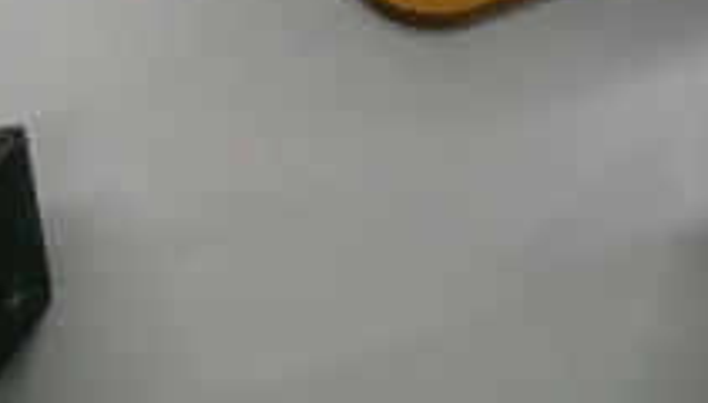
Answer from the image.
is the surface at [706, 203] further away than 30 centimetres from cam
No
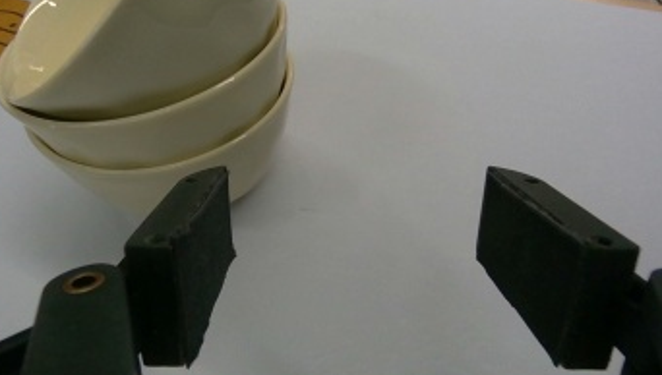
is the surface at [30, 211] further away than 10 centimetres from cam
Yes
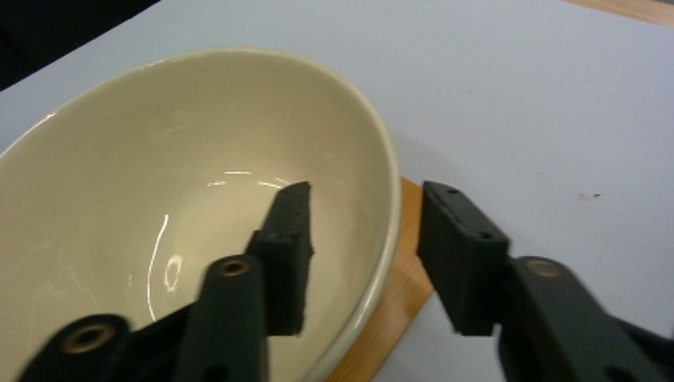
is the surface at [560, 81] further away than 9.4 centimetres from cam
Yes
